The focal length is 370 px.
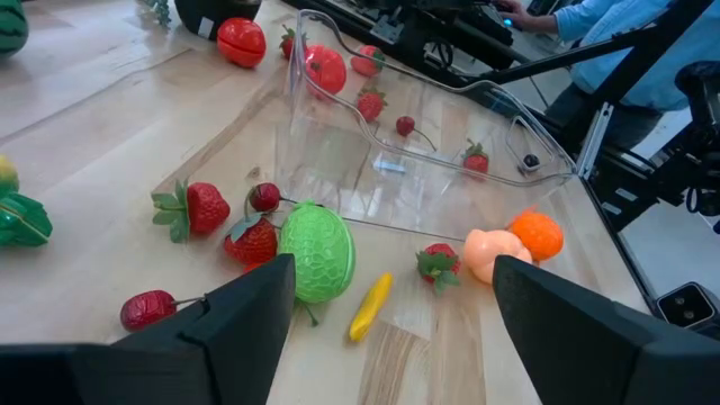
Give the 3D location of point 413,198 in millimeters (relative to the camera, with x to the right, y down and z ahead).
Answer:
(42, -6, 304)

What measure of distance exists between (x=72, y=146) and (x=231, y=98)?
0.398 feet

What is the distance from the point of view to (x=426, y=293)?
0.245 metres

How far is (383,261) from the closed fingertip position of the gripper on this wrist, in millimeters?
141

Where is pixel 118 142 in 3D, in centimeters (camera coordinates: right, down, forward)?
(-15.9, -4.1, 23.4)

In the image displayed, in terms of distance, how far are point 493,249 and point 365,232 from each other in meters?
0.100

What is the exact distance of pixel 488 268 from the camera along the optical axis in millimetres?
272

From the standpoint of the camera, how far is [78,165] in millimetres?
212

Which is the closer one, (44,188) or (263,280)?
(263,280)

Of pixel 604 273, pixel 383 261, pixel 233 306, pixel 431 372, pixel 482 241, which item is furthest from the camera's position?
pixel 604 273

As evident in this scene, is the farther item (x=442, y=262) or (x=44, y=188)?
(x=442, y=262)

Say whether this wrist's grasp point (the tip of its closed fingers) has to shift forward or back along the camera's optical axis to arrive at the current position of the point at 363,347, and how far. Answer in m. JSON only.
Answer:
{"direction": "forward", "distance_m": 0.093}

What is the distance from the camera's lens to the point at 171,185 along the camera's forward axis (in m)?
0.228

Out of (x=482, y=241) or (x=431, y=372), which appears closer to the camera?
(x=431, y=372)

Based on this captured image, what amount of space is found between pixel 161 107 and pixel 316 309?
19.1cm

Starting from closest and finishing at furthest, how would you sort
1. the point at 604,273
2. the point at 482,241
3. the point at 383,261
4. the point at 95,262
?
1. the point at 95,262
2. the point at 383,261
3. the point at 482,241
4. the point at 604,273

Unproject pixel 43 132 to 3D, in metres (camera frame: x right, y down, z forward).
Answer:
(-0.194, -0.045, 0.218)

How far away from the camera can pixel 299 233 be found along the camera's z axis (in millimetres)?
208

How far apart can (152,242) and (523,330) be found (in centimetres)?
18.9

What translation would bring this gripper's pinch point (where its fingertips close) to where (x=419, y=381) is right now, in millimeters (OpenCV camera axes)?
(21, 79, 92)

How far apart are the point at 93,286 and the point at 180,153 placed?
10.5 cm

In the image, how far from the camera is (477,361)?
0.736ft

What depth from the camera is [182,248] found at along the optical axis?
20.2 cm

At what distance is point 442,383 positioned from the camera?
8.11 inches

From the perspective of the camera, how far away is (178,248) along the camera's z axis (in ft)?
0.660

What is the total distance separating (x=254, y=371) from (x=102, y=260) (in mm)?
152

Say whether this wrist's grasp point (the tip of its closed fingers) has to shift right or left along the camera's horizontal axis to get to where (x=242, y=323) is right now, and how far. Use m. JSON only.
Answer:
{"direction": "left", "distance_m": 0.033}
